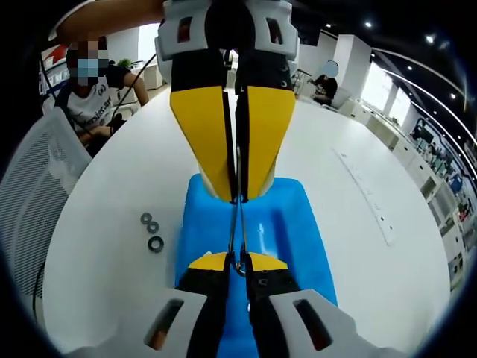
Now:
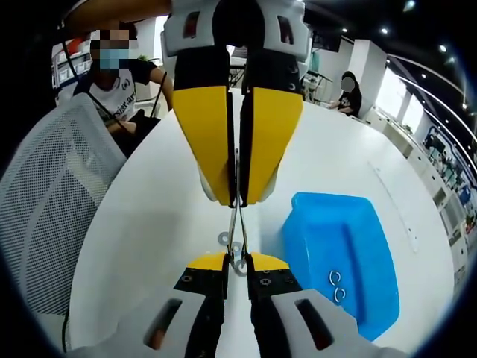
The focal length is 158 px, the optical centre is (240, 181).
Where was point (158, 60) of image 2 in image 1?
[141, 63]
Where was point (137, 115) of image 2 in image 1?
[115, 119]
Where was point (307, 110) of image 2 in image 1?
hidden
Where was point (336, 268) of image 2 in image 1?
hidden
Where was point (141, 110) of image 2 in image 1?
[119, 115]
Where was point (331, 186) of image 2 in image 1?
hidden
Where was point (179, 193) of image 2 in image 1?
[123, 181]
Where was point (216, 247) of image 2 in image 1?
[139, 223]
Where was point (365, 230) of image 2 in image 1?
[296, 214]
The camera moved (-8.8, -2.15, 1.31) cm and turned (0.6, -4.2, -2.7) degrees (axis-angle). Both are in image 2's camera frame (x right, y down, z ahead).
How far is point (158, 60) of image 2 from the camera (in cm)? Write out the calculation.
In image 1: (141, 63)
Lens distortion: too large to triangulate
Depth by eye ≈ 276.5 cm
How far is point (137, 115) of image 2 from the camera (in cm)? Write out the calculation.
In image 1: (115, 119)
Lens distortion: too large to triangulate
Depth by eye ≈ 64.3 cm
